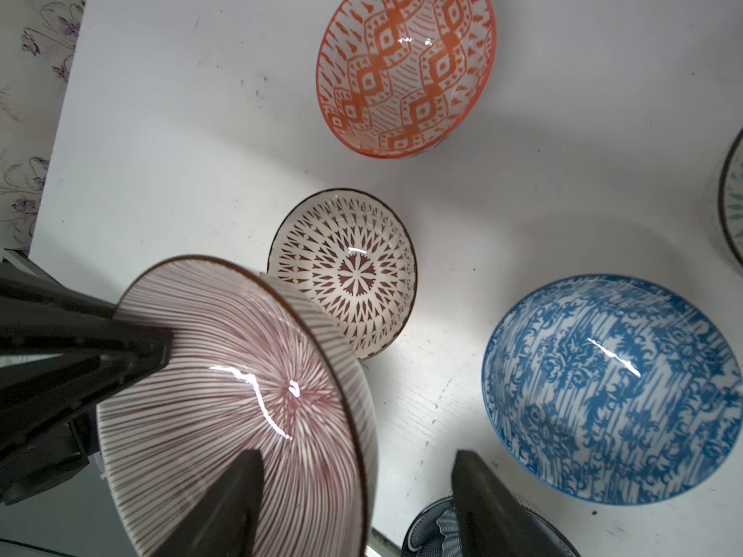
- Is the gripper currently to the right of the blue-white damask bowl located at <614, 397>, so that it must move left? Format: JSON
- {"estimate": false}
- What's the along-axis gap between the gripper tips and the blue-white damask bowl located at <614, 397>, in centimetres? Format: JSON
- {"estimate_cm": 9.5}
